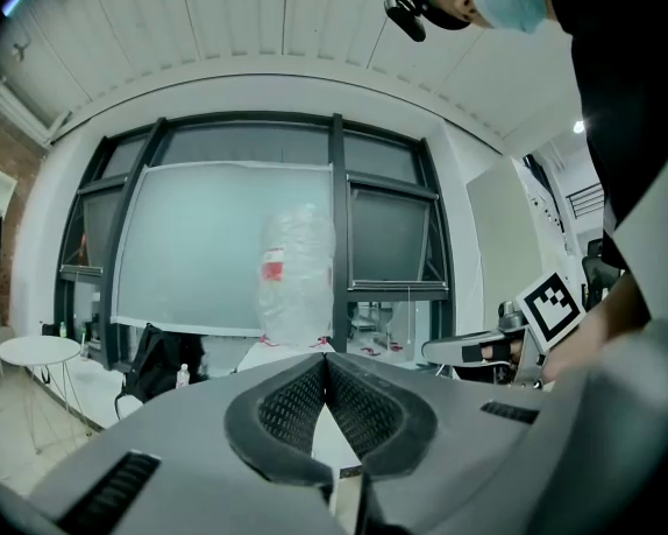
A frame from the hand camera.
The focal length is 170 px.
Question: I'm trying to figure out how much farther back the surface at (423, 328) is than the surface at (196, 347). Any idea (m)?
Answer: 0.59m

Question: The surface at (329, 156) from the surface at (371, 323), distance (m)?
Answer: 1.53m

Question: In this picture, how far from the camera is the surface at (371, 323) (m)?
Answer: 1.55m

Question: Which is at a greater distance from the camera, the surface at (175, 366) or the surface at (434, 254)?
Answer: The surface at (434, 254)

